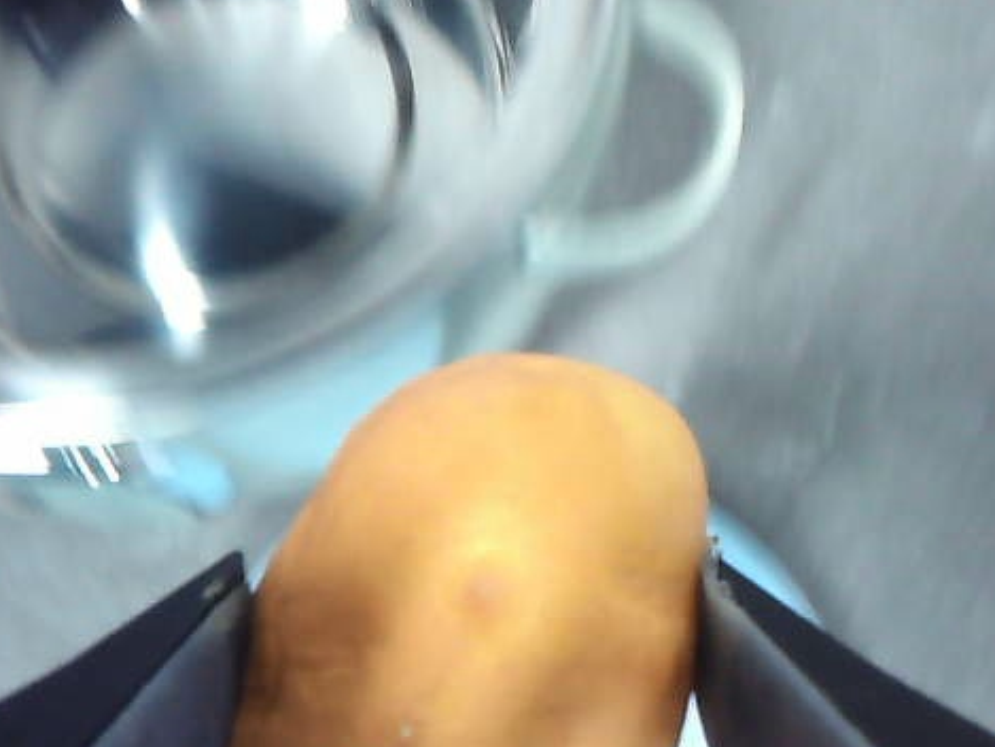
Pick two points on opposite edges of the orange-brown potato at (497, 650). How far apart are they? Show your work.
True size ≈ 5.3 cm
Opposite edges: (257, 601), (687, 690)
Size in pixels = sqrt((687 - 257)^2 + (690 - 601)^2) = 439 px
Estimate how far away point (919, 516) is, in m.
0.315
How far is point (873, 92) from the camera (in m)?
0.341
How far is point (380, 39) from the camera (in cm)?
30.3
